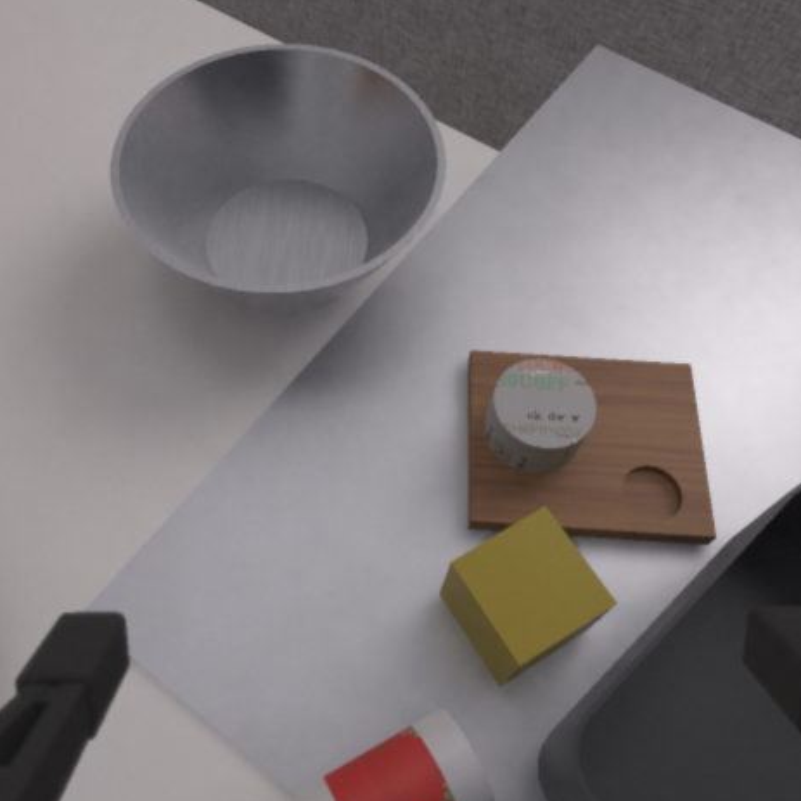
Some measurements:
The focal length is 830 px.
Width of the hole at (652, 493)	3.0 centimetres
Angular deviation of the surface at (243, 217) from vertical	90°
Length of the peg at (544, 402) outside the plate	3.1 centimetres
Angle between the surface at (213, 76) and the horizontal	63°
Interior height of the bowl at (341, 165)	6.7 centimetres
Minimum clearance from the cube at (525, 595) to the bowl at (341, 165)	13.7 centimetres
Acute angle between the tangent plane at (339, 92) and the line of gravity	27°
